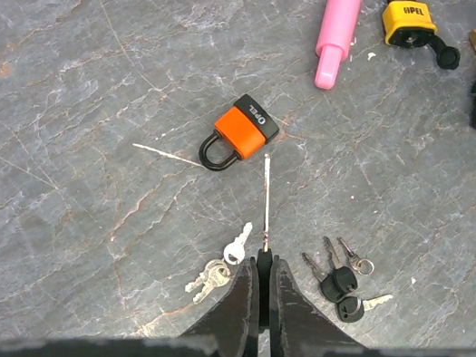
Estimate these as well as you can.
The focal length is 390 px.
To decrease the gap between the thin silver key located at x=320, y=275 and the orange padlock by moving only the thin silver key located at x=320, y=275, do I sweep it right or left in the image?
=> Left
After the wrist spins the camera half a turn around its viewing axis, where would the thin silver key located at x=320, y=275 be relative to the orange padlock: right or left?
=> Left
Scanning the photo from top to bottom, which of the orange padlock or the thin silver key located at x=320, y=275 would you reach first?
=> The orange padlock
